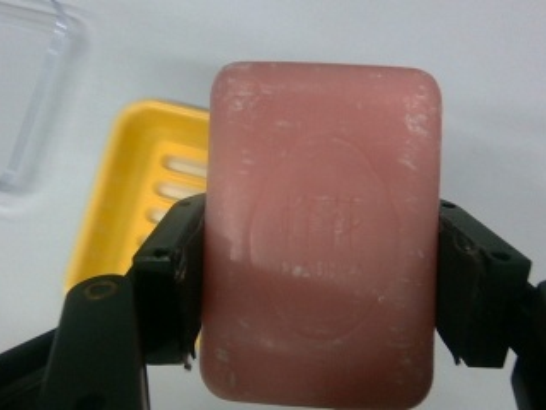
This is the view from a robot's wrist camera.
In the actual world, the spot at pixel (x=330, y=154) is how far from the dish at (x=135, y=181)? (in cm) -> 17 centimeters
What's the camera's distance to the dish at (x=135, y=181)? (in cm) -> 23 centimeters
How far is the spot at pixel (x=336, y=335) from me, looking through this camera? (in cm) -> 8 centimeters
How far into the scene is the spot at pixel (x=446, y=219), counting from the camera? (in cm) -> 9 centimeters
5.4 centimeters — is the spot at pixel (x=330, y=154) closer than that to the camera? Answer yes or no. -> no
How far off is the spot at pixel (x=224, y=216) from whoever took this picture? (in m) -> 0.08 meters
